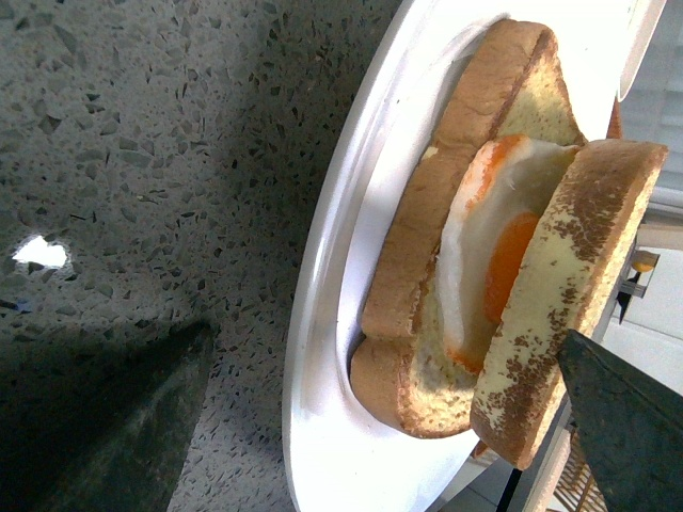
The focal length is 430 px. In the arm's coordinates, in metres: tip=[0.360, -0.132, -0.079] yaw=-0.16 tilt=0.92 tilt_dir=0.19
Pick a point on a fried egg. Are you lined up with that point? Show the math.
Fried egg: at (502, 245)
Where the gripper would land if it went straight down: (290, 308)
Error right in the image ≈ 0.043 m
Error up in the image ≈ 0.019 m
Image right, in the arm's axes = (cos(yaw), sin(yaw)) = (cos(-0.16), sin(-0.16)) = (0.987, -0.159)
Image up, in the arm's axes = (-sin(yaw), cos(yaw)) = (0.159, 0.987)
Move = error right × image right + error up × image up = 0.043 × (0.987, -0.159) + 0.019 × (0.159, 0.987) = (0.045, 0.012) m
Goal = tip + move = (0.360, -0.132) + (0.045, 0.012) = (0.405, -0.120) m
Length of the move = √(0.045² + 0.012²) = 0.047 m
Lined up (within 0.02 m)? 0.047 ≥ 0.02, so no
